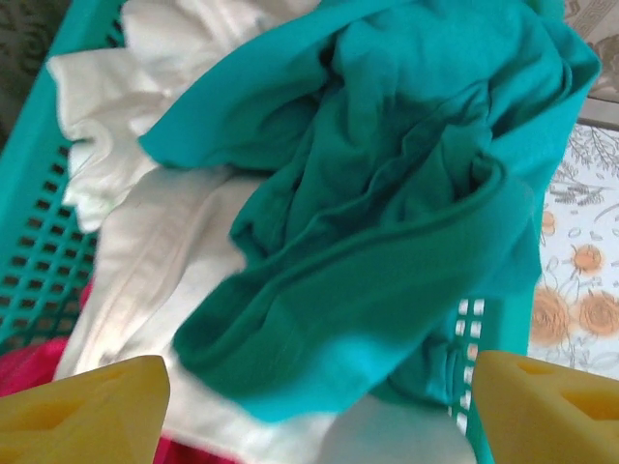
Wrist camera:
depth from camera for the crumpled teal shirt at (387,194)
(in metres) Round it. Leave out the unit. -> 0.15
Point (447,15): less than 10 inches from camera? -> Yes
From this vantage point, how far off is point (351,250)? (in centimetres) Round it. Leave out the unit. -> 12
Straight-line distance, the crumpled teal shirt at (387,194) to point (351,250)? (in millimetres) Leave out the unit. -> 43
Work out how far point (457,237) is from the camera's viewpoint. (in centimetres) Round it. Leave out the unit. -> 11
